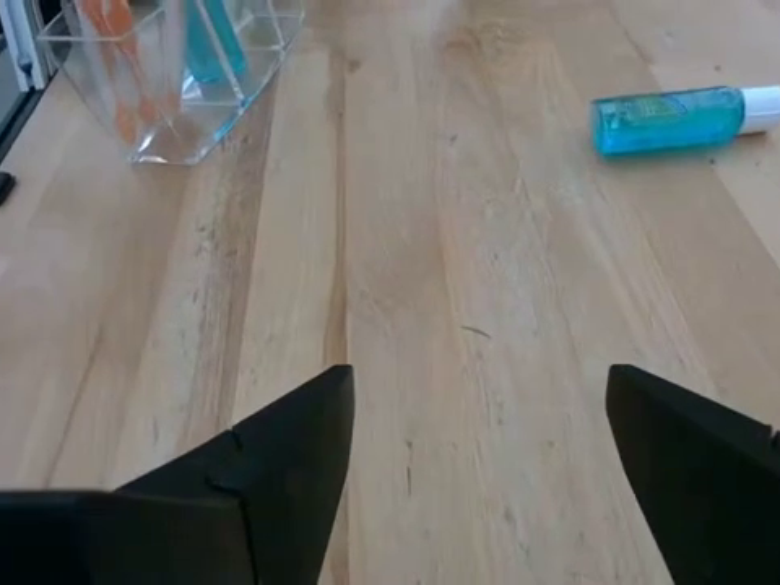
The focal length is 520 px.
**With columns numbered from the right edge, is the column shift that would bring the teal bottle located at (652,122) to the centre positive or negative?**
Positive.

**After mirroring the image top-to-bottom, on which side of the gripper, right or left, would the teal bottle located at (652,122) sit?**
Right.

